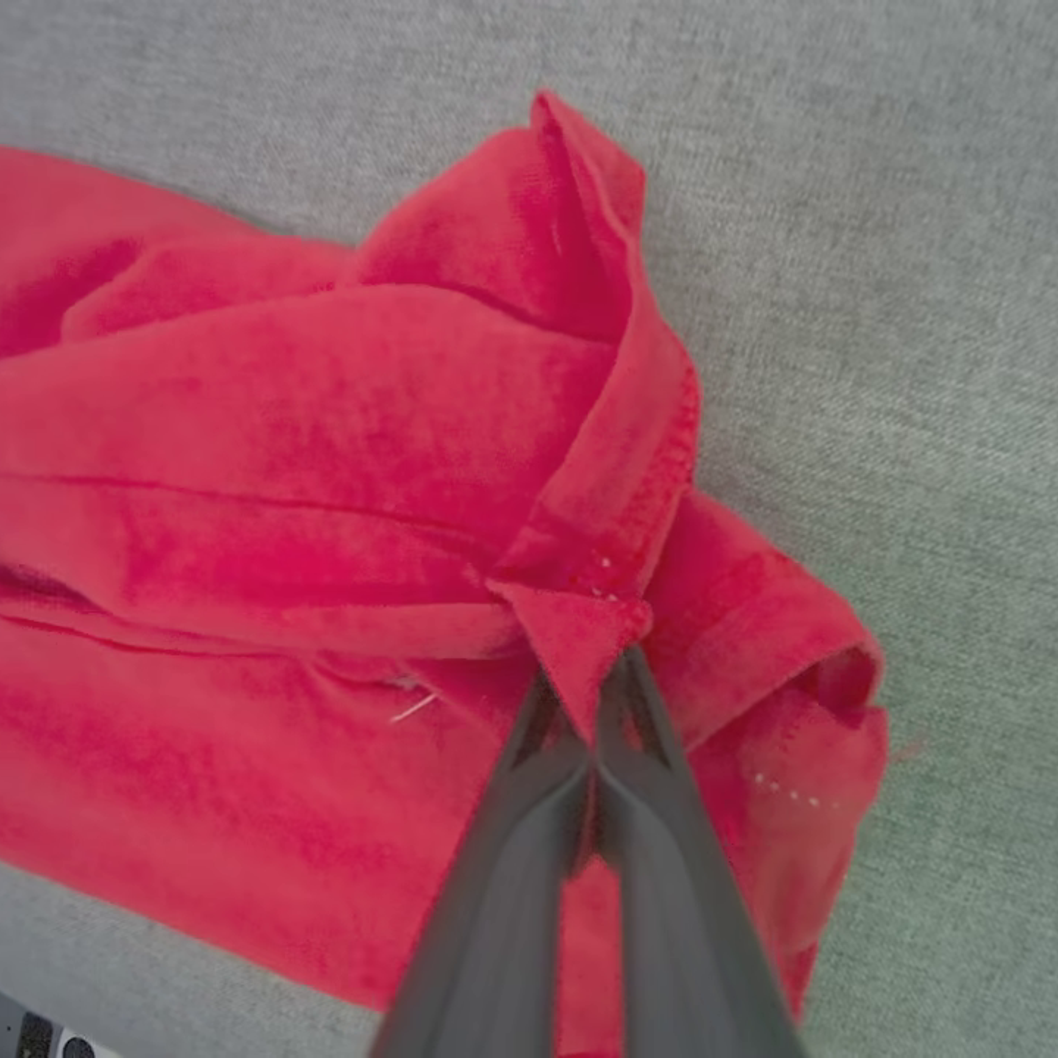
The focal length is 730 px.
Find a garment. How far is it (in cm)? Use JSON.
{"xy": [155, 490], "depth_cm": 12.8}
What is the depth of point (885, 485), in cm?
11.9
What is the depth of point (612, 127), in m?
0.125
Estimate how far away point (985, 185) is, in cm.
11.6
